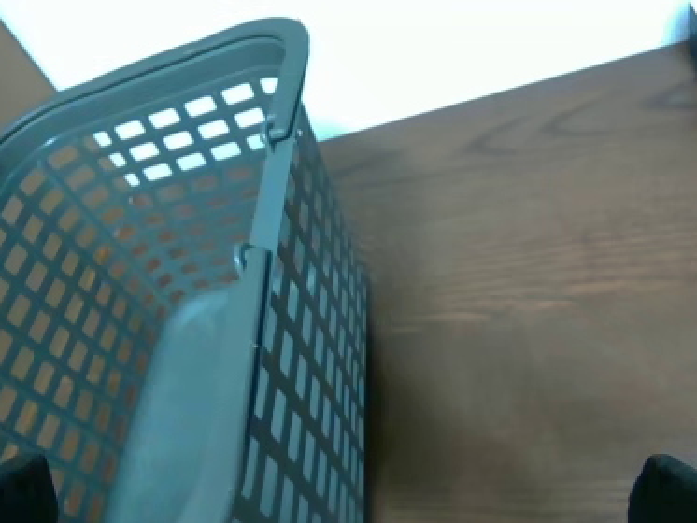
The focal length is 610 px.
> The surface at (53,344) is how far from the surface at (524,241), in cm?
44.0 centimetres
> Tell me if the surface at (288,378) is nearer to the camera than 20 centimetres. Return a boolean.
False
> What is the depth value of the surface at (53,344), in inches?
20.2 inches
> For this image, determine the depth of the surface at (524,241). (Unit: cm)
59.1 centimetres
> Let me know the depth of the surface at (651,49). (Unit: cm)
71.3 centimetres
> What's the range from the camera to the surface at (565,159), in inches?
25.4 inches
